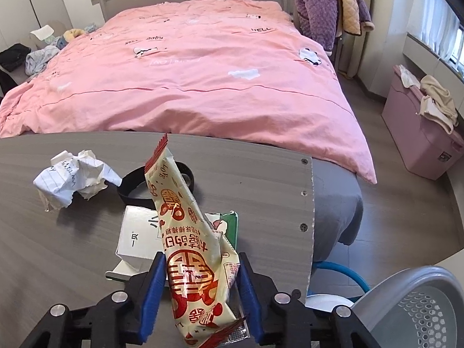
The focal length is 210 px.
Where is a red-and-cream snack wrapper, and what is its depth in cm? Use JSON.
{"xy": [201, 259], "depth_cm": 10.5}
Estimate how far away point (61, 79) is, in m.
0.582
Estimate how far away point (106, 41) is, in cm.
84.3
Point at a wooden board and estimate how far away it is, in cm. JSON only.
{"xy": [42, 259], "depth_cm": 16.4}
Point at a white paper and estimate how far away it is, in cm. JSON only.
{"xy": [83, 174], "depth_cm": 16.5}
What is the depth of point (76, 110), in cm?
43.5
